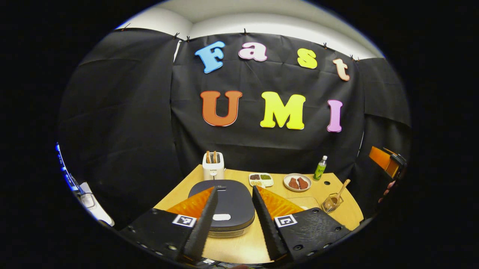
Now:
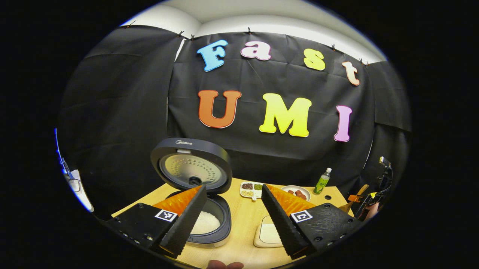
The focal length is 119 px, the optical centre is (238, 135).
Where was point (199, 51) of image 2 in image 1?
[197, 53]
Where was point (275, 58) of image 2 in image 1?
[271, 59]
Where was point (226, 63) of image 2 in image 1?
[225, 64]
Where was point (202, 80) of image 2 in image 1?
[202, 82]
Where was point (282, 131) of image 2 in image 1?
[280, 125]
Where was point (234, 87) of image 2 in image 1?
[234, 87]
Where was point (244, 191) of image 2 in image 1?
[253, 181]
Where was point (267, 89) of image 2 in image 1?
[265, 88]
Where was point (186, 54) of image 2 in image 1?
[184, 56]
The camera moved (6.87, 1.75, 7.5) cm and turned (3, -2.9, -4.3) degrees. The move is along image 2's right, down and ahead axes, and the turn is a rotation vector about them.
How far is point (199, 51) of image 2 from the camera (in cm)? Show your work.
Match in image 1: (197, 53)
Lens distortion: too large to triangulate
Estimated depth ≈ 71.8 cm
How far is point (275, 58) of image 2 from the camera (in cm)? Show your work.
Match in image 1: (271, 59)
Lens distortion: too large to triangulate
Estimated depth ≈ 65.9 cm
